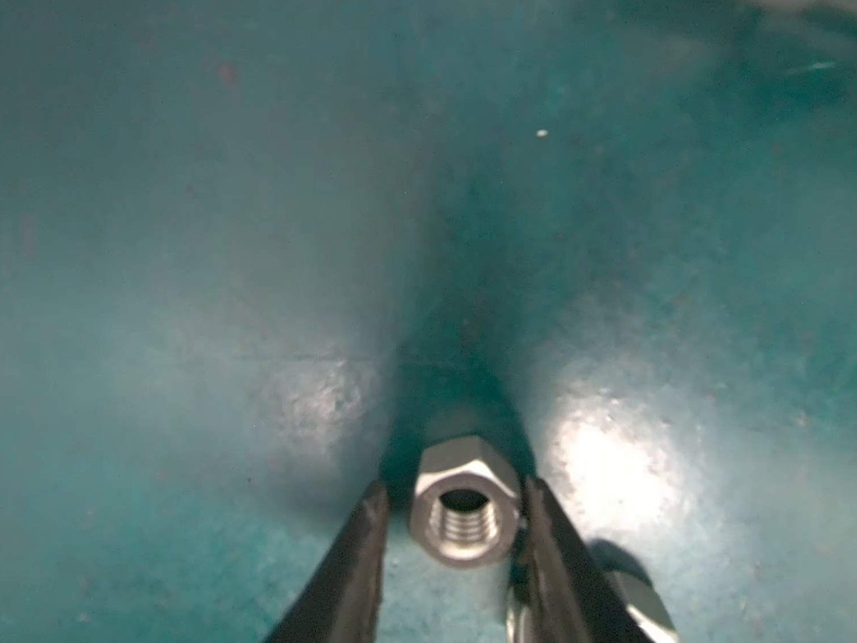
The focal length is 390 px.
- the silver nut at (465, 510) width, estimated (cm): 2.4
